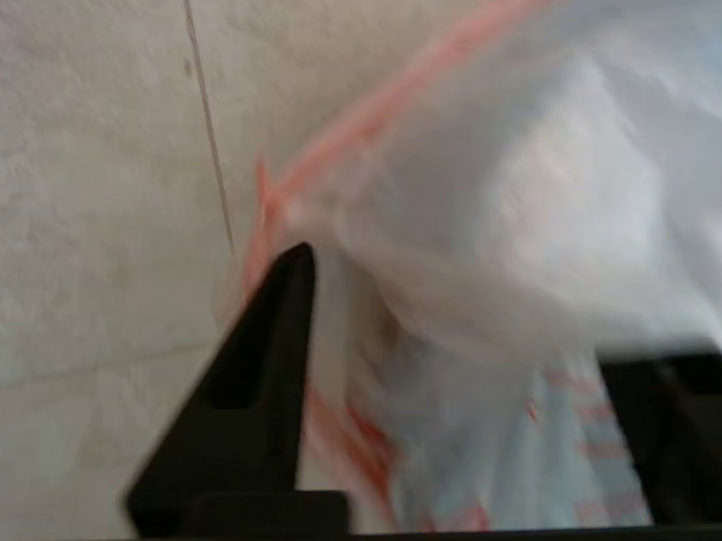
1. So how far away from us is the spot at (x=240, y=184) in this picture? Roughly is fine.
37 cm
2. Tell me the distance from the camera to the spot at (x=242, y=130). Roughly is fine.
37 cm
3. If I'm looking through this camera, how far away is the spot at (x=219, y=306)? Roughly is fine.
38 cm
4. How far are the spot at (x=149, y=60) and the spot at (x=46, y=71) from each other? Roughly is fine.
6 cm
